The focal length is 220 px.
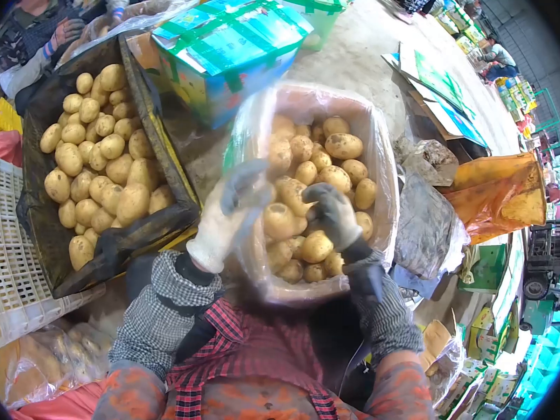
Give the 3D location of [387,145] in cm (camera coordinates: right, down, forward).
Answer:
(29.4, -17.5, 51.6)

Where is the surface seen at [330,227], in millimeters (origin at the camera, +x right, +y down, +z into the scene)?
(88, 30, 371)

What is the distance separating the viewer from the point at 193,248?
23.9cm

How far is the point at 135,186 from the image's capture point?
331mm

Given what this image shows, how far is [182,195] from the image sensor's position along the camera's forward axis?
1.056 ft

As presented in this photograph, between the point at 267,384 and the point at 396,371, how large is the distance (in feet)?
0.619

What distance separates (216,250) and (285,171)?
13.84 inches

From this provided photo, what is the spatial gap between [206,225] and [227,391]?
0.758 feet

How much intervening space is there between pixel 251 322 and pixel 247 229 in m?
0.406

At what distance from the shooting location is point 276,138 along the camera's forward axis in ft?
1.613

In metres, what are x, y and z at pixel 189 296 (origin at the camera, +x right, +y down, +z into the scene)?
(-0.113, 0.109, 0.239)

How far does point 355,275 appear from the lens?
0.336m

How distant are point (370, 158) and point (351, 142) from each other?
73 mm

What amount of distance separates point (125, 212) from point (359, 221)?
54.0 centimetres

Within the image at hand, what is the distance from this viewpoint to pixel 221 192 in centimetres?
24.8

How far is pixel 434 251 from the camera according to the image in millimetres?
605

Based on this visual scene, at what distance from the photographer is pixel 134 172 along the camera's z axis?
372 millimetres

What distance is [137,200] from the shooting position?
32.8 centimetres
